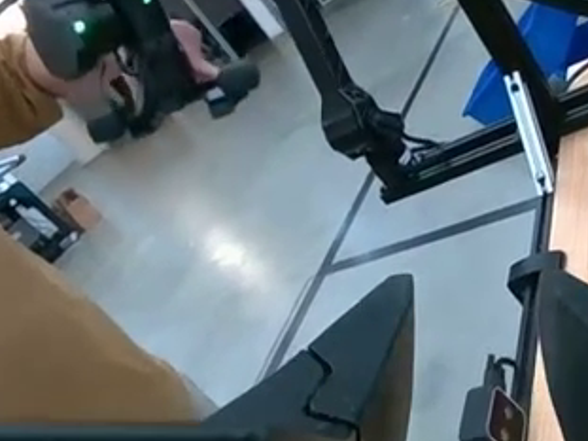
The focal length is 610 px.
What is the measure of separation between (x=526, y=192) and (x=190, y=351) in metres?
1.832

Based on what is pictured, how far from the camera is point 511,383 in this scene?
496 mm

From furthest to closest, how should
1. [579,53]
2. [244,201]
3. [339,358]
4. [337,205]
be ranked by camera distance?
[244,201]
[337,205]
[579,53]
[339,358]

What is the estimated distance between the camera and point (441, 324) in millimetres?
2046

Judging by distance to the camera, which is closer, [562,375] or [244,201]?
[562,375]

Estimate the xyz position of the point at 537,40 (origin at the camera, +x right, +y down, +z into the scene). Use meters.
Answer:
(1.005, -0.746, 2.346)

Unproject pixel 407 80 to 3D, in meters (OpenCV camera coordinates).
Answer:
(0.790, -0.973, 4.121)

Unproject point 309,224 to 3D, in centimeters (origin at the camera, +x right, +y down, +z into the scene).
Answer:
(9.8, 1.9, 342.5)

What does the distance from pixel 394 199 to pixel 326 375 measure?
849 mm

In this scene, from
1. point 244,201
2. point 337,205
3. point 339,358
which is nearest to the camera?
point 339,358

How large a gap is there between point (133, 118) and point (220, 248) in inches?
136.73

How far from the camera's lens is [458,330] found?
6.429 feet

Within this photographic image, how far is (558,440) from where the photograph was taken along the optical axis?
1.410 ft

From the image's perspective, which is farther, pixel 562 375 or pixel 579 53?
pixel 579 53

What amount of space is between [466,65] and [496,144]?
10.190 feet

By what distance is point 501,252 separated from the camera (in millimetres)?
2097

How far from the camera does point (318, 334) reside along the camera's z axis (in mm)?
2518

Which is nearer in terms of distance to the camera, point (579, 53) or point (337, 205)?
point (579, 53)

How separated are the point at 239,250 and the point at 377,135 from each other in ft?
9.851

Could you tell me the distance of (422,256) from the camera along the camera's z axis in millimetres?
2450

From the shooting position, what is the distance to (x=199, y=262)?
4088mm

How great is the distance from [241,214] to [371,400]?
13.912ft

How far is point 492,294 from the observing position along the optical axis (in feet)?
6.461
